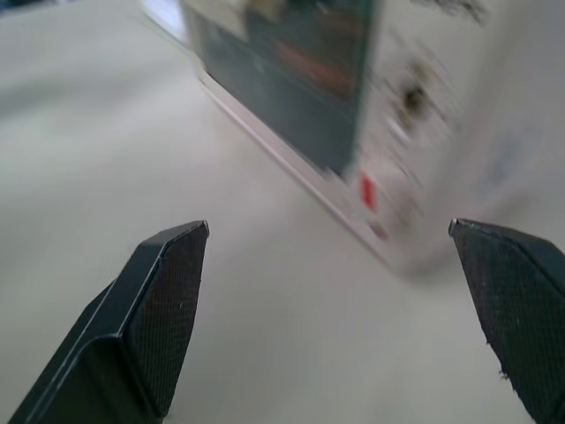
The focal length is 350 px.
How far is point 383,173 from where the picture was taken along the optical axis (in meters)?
0.190

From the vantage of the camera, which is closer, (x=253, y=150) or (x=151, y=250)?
(x=151, y=250)

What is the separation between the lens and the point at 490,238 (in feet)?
0.273

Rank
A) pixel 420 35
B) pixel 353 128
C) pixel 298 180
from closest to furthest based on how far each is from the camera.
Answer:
pixel 420 35 < pixel 353 128 < pixel 298 180

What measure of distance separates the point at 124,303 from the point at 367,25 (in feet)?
0.480

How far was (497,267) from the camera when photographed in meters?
0.080

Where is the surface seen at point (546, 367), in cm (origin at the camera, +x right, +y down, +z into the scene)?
(5.1, 3.0, 6.5)

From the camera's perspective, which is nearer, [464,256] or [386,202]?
[464,256]

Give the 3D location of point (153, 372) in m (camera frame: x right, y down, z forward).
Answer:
(-0.023, 0.030, 0.065)

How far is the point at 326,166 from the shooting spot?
24.7cm

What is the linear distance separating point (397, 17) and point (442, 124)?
0.160ft

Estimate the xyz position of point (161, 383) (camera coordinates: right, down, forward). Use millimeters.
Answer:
(-23, 34, 68)

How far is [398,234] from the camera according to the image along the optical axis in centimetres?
21.3

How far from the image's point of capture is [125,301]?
0.204 feet

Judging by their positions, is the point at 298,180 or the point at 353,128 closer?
the point at 353,128

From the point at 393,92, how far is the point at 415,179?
4.8 cm

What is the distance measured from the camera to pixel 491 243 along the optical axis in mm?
83

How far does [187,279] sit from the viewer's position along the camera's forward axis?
3.32 inches

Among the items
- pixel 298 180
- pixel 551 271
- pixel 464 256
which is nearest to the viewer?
pixel 551 271

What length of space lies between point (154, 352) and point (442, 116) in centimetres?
14.3

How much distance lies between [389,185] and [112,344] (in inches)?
6.50

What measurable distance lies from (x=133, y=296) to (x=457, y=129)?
5.87 inches

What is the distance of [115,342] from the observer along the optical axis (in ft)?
0.186
